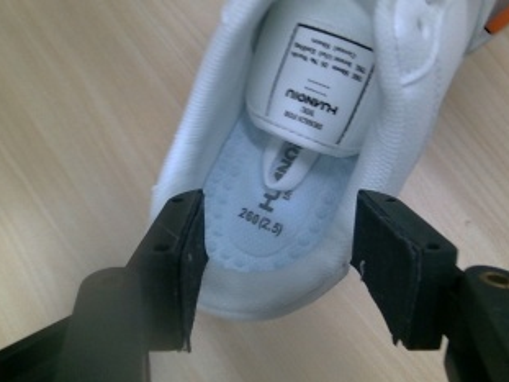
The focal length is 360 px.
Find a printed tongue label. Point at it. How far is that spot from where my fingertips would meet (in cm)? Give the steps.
Where the fingertips would meet: at (276, 217), depth ~ 11.2 cm
Printed tongue label: at (326, 68), depth ~ 14.4 cm
Forward = object depth - fingertip depth = 14.4 - 11.2 = 3.2 cm
Right of the fingertips ~ 2.3 cm
Down from the fingertips ~ -5.9 cm
Total distance = sqrt(forward**2 + right**2 + down**2) = sqrt(3.2**2 + 2.3**2 + (-5.9)**2) = 7.1 cm
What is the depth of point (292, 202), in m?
0.162
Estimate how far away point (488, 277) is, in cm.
6.7
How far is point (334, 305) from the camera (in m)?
0.200
